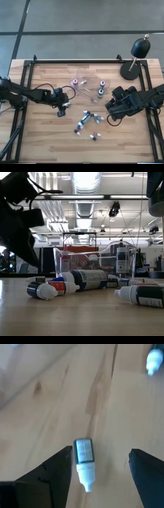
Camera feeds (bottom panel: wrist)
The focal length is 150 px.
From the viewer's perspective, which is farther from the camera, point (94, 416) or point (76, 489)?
point (94, 416)

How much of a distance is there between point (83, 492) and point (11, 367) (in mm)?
170

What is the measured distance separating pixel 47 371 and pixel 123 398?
97mm

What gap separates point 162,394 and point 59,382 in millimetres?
123

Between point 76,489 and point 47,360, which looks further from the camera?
point 47,360

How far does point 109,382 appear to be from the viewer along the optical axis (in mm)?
175

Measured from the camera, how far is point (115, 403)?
6.59 inches

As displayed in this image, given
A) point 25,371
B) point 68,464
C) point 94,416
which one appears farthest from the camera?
point 25,371

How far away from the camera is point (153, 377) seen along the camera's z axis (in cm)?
17.5

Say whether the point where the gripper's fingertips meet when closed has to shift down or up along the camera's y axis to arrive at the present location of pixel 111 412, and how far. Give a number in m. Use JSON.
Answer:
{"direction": "up", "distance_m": 0.035}

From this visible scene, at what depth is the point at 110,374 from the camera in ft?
0.58

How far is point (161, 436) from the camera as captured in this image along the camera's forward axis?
0.505 feet

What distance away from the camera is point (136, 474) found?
0.307ft

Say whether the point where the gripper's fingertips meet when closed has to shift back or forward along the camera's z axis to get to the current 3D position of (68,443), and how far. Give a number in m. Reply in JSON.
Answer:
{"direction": "forward", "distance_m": 0.048}

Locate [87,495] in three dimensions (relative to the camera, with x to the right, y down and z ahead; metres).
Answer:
(0.006, 0.068, 0.141)

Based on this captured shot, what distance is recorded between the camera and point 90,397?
171 millimetres

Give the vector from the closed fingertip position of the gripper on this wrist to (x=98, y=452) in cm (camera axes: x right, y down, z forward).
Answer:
(0.2, 0.7, 4.4)

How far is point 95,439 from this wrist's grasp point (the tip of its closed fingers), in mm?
49

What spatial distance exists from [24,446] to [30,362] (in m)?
0.10

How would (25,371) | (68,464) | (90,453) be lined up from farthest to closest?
(25,371) > (90,453) > (68,464)

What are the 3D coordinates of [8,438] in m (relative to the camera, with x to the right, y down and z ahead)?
(-0.078, 0.013, 0.162)

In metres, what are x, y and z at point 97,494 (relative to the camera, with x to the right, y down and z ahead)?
(0.015, 0.066, 0.141)

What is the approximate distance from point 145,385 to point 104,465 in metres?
0.11

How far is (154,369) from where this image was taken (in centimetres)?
16.6

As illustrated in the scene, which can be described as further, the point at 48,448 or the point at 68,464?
the point at 48,448

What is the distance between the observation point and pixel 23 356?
19.1 centimetres

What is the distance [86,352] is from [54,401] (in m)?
0.08
